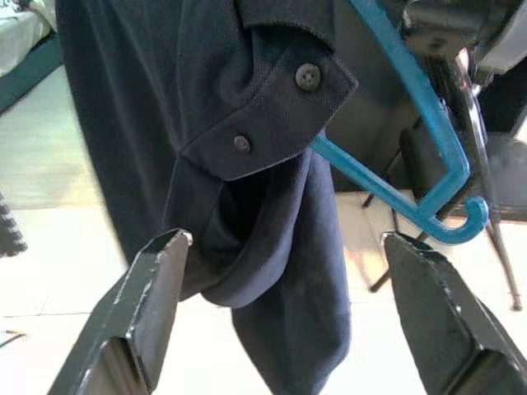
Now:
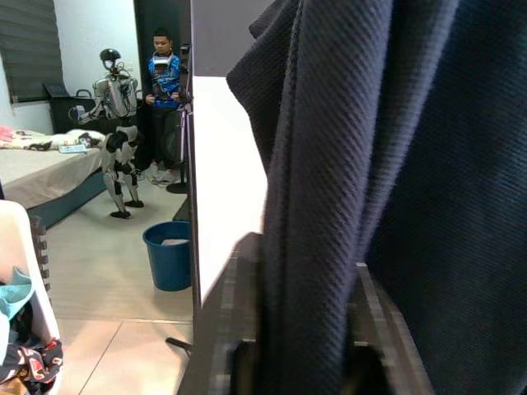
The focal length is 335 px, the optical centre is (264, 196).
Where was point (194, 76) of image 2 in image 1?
out of view
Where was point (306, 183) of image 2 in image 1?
moved
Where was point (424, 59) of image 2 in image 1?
moved
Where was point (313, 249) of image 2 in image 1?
moved
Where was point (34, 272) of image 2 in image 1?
out of view
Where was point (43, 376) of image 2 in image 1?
out of view
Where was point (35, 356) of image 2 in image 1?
out of view
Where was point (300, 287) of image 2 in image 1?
moved
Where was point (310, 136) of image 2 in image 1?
moved
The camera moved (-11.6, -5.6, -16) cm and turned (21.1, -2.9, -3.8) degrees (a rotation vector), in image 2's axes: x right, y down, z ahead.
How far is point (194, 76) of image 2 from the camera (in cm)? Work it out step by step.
Match in image 1: out of view, so can't triangulate
Estimated depth ≈ 94.6 cm
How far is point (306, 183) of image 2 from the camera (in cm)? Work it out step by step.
Match in image 1: it moved, so can't triangulate
Estimated depth ≈ 6.3 cm
